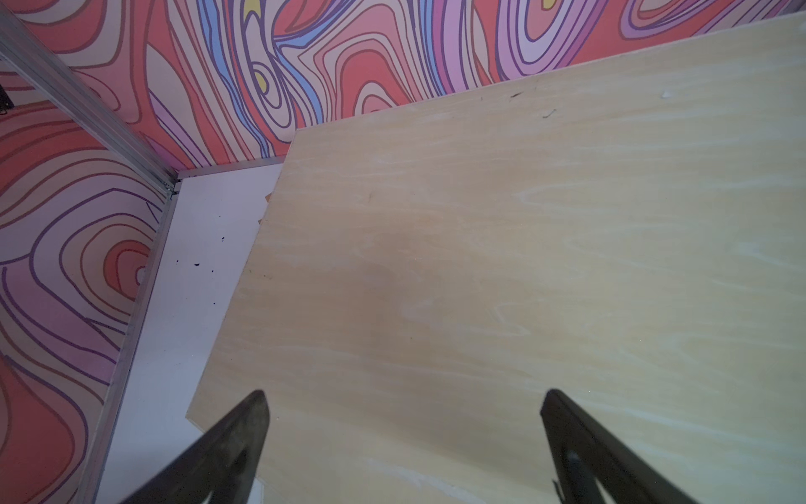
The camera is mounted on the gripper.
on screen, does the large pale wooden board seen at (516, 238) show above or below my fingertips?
above
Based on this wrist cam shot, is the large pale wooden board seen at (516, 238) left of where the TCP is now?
nope
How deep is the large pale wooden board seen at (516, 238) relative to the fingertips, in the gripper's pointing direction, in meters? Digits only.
0.107
